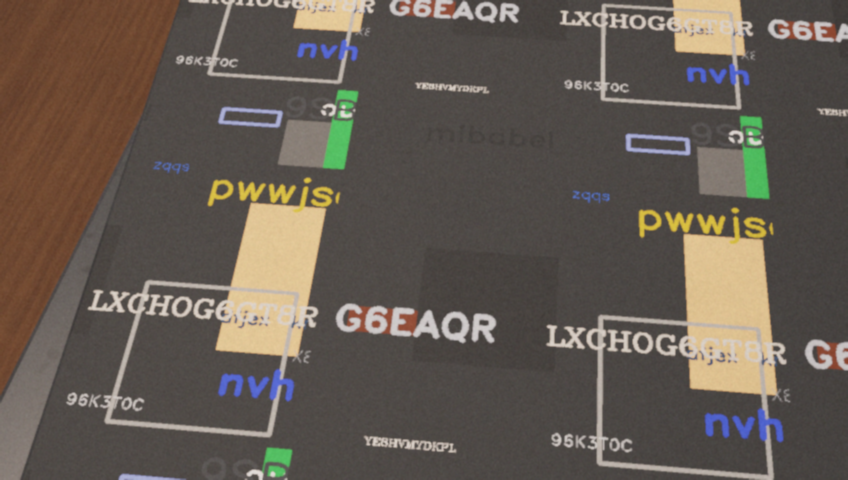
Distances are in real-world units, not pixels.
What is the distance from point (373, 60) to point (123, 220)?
0.203 feet

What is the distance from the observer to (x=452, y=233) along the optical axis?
0.215 meters

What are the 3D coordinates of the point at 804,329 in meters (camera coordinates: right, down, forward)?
(0.066, 0.015, 0.201)

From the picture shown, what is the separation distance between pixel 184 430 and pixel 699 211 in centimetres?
10.1

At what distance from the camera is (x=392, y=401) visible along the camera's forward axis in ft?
0.635

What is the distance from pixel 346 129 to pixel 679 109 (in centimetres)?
6.6

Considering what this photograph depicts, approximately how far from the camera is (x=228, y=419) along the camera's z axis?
19.2 centimetres

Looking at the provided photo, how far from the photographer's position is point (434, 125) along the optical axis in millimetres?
231

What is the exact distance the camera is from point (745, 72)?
0.239 m

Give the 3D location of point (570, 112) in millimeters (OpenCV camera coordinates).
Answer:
(29, -25, 233)

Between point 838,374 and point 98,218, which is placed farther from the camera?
point 98,218

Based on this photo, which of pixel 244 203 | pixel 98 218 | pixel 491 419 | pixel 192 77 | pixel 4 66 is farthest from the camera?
pixel 4 66

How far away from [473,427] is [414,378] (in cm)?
1.3

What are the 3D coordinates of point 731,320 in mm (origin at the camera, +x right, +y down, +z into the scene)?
(53, 14, 203)

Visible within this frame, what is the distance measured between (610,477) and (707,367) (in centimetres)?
2.7

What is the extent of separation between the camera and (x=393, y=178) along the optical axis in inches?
8.77

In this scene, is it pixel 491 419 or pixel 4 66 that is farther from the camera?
pixel 4 66

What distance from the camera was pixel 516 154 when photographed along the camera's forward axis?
0.742 ft

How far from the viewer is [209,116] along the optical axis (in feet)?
0.764

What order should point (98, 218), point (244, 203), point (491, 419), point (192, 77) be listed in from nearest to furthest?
point (491, 419) → point (244, 203) → point (192, 77) → point (98, 218)

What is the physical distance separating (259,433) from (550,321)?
0.053m

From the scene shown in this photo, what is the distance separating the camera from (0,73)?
4.758 feet

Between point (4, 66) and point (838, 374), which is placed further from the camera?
point (4, 66)
